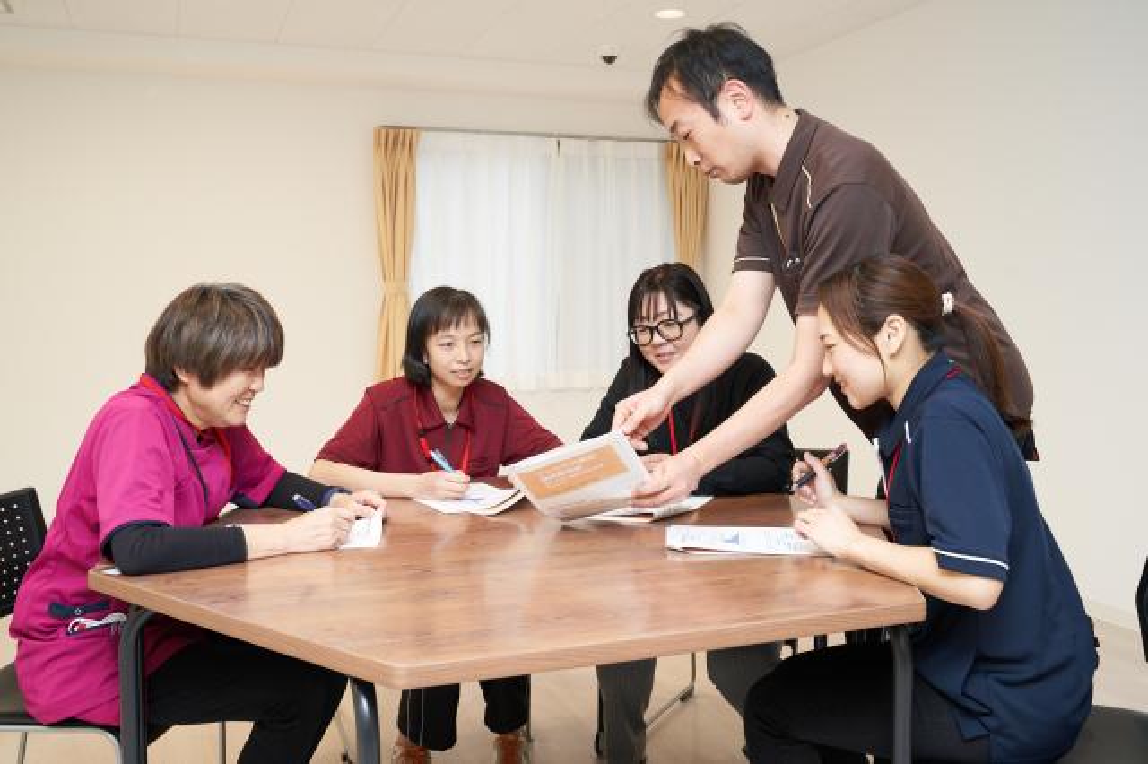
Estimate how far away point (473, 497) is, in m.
2.447
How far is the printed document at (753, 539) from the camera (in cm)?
189.5
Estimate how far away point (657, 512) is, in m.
2.236
